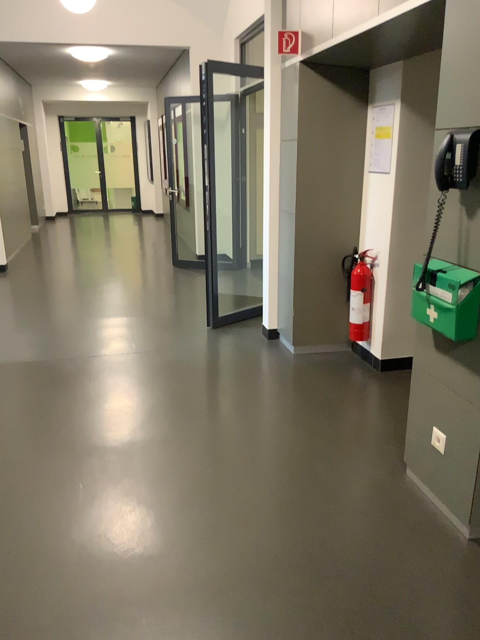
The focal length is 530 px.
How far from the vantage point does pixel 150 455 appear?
277 centimetres

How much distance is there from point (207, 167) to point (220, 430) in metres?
2.37

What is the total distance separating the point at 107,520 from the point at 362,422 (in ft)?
5.05

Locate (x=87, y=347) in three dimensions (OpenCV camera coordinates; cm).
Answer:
(-121, 28, 427)

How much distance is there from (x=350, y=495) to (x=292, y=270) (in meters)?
1.97

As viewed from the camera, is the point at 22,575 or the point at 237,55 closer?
the point at 22,575

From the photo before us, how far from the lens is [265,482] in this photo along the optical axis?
253cm

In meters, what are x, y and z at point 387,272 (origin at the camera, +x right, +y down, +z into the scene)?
(1.02, -0.28, 3.66)

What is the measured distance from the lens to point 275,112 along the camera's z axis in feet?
12.9

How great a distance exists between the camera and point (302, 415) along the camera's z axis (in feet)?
10.5

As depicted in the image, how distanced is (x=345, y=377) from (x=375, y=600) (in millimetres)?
1962

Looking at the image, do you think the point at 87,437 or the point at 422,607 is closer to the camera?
the point at 422,607

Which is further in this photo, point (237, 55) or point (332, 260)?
point (237, 55)

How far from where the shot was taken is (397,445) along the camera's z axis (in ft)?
9.36

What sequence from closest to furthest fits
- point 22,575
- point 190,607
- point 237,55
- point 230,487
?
point 190,607 → point 22,575 → point 230,487 → point 237,55

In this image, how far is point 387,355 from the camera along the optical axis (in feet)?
12.5

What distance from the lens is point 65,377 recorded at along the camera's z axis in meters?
3.72

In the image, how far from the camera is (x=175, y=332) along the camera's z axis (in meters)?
4.63

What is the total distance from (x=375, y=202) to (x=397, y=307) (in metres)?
0.76

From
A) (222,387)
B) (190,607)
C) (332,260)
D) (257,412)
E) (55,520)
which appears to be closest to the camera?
(190,607)

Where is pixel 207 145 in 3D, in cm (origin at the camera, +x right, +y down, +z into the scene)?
(-26, -138, 438)

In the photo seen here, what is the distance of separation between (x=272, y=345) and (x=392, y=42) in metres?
2.34

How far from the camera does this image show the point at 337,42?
292cm
